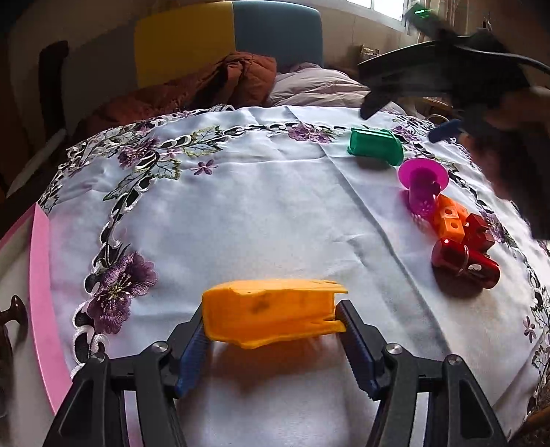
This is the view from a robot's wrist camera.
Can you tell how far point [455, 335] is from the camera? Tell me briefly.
I'd say 102 millimetres.

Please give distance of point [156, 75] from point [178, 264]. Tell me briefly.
The distance is about 842 millimetres.

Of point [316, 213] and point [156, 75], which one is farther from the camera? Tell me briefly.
Point [156, 75] lies farther out.

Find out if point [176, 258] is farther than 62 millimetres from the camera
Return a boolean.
true

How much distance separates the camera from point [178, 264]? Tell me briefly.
The camera is 135 millimetres from point [178, 264].

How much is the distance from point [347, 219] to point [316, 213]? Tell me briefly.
Close to 26 millimetres.

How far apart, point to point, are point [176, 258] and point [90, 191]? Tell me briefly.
It comes to 167 millimetres.

